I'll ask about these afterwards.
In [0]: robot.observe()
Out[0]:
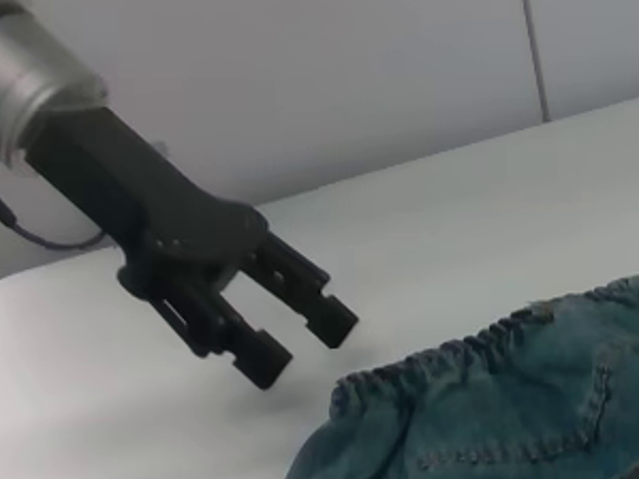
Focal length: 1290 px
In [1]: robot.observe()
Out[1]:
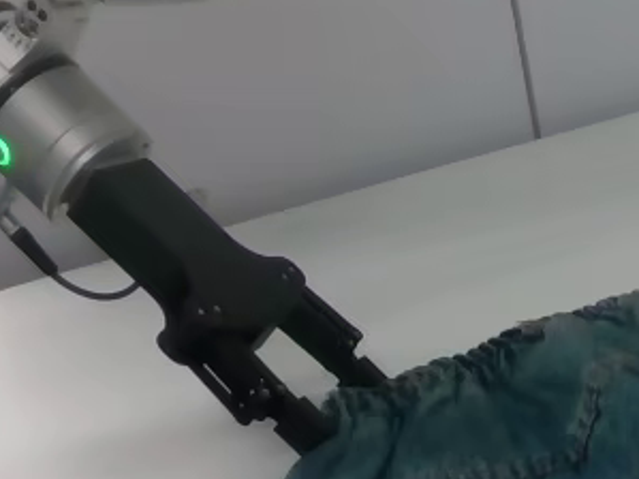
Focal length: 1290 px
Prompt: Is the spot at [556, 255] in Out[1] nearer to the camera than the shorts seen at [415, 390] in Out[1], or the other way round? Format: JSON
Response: {"value": "shorts seen at [415, 390] in Out[1]"}

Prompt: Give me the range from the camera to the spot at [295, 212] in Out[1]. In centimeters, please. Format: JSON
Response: {"value_cm": 88.3}

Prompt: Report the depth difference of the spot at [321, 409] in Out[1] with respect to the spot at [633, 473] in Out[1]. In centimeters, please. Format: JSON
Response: {"value_cm": 12.0}

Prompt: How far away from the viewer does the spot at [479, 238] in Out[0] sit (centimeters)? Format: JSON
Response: {"value_cm": 73.5}

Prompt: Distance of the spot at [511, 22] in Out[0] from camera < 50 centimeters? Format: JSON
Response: {"value": false}

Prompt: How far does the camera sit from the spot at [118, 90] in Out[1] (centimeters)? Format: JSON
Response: {"value_cm": 86.0}

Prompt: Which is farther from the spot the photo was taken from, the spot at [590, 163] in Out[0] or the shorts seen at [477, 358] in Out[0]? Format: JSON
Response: {"value": "spot at [590, 163] in Out[0]"}

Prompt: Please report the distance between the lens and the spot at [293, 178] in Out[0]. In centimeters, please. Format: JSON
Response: {"value_cm": 90.6}

